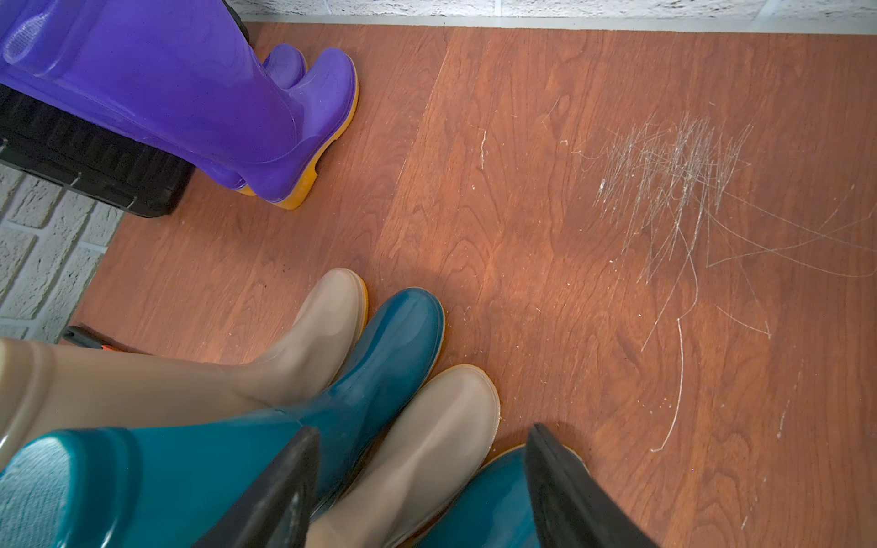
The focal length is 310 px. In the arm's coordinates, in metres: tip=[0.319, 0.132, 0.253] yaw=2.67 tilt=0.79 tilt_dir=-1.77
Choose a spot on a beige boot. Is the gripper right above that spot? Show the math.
Beige boot: pixel (436, 444)
Where the gripper would land: (483, 392)
Error right in the picture ≈ -0.040 m
Error up in the picture ≈ -0.040 m
Picture right, in the arm's axes = (cos(yaw), sin(yaw)) = (cos(2.67), sin(2.67)) = (-0.891, 0.454)
Picture up, in the arm's axes = (-sin(yaw), cos(yaw)) = (-0.454, -0.891)
Move = error right * picture right + error up * picture up = -0.040 * (-0.891, 0.454) + (-0.040) * (-0.454, -0.891) = (0.054, 0.017) m
Goal = tip + move = (0.319, 0.132) + (0.054, 0.017) = (0.373, 0.149) m
Distance to move = sqrt(0.054^2 + 0.017^2) = 0.057 m
Lined up (within 0.02 m)? 0.057 >= 0.02, so no
